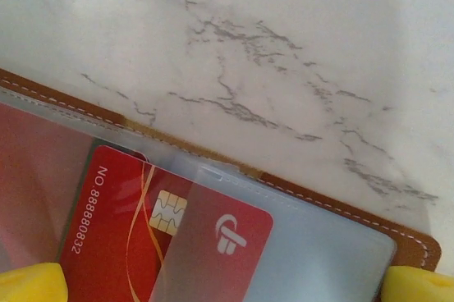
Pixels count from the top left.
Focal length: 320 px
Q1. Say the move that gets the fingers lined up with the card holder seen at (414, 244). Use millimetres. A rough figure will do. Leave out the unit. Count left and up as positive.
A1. [-57, +8]

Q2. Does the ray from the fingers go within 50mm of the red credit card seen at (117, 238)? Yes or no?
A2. Yes

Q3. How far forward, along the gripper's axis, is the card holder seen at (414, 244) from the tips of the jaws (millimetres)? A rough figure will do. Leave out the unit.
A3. 8

